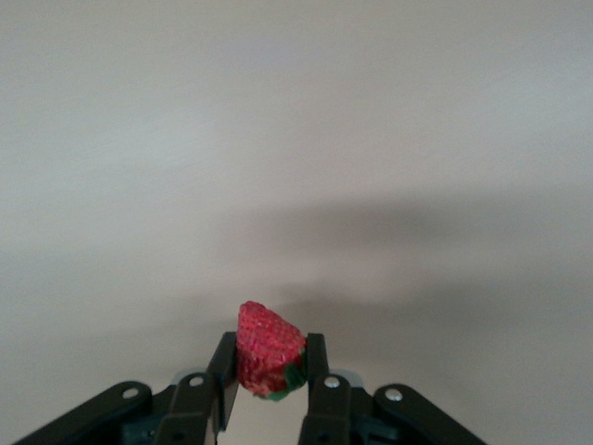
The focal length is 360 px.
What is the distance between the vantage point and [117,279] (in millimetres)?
204

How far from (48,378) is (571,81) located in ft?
1.12

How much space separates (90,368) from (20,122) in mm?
144

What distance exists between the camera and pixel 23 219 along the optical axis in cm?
20.0

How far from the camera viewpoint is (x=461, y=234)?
0.20 metres

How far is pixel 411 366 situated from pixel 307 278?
82 millimetres

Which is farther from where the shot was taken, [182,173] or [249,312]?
[182,173]

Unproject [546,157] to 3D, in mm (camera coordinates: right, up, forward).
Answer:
(137, 37, 197)

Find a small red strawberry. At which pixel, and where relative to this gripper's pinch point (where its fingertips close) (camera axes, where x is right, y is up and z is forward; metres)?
(267, 351), offset (-0.001, 0.010, -0.026)

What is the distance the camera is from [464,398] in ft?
0.70

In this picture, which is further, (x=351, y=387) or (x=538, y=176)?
(x=538, y=176)

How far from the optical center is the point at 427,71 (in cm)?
19.1

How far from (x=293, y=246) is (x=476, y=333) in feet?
0.39

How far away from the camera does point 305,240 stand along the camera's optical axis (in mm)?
201

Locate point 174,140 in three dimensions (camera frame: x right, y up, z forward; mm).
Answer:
(-68, 46, 195)

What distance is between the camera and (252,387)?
13.8 centimetres

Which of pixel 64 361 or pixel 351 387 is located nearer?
pixel 351 387

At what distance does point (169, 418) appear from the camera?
0.09 metres
